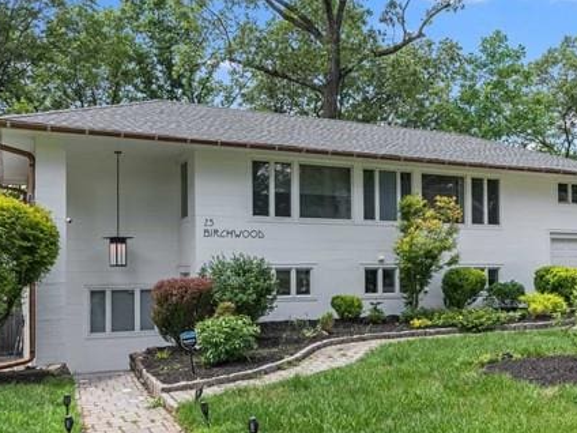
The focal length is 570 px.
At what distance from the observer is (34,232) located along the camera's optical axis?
30.0ft

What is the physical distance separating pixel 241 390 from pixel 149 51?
77.4 ft

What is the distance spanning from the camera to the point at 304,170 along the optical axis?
13.2 meters

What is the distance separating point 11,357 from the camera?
1263cm

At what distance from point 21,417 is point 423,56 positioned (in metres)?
25.4

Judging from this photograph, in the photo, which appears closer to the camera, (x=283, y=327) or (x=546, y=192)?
(x=283, y=327)

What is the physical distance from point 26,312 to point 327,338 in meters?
6.31

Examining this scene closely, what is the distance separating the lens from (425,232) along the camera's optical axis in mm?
12643

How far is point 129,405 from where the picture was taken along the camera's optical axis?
23.8 ft

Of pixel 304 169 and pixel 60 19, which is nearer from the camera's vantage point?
pixel 304 169

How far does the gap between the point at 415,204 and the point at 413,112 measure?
15649 millimetres

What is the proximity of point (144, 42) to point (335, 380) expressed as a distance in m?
24.3

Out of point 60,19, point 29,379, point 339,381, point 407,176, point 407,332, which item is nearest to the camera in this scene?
point 339,381

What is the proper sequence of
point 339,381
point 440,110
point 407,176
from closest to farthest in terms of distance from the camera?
point 339,381
point 407,176
point 440,110

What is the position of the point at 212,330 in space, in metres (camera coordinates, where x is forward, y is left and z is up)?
(8.67, 1.16, -1.75)

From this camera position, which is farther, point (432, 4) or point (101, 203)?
point (432, 4)

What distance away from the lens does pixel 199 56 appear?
2577 cm

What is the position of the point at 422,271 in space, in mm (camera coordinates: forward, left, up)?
(12785, -3058, -1260)

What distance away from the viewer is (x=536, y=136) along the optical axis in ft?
99.6

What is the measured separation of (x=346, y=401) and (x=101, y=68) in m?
22.5

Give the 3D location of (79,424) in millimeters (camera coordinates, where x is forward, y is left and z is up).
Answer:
(6004, 2227, -2217)

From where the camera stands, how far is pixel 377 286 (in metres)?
13.5

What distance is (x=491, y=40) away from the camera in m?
27.9
